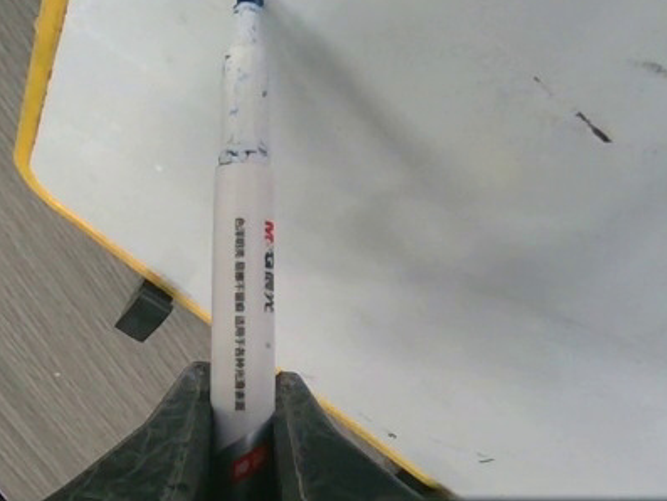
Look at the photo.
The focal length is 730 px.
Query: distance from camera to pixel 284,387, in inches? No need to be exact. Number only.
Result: 5
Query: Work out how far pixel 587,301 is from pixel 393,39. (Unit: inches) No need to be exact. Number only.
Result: 3
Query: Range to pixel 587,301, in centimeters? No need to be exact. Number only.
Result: 16
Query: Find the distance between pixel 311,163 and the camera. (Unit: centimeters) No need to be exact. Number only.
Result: 16
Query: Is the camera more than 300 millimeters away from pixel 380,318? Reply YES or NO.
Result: NO
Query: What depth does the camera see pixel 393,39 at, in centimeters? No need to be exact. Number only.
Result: 13
